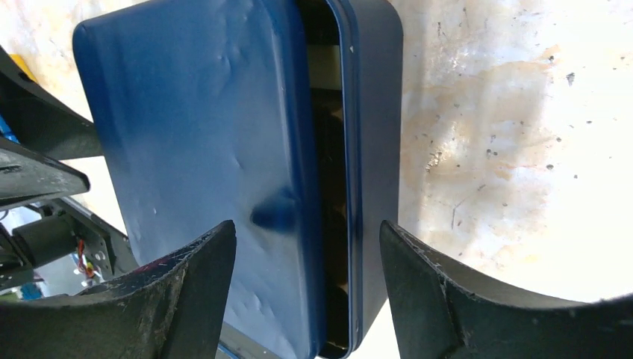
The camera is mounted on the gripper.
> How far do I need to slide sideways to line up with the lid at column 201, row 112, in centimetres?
Left: 4.9cm
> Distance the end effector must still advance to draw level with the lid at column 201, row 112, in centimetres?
About 4.0cm
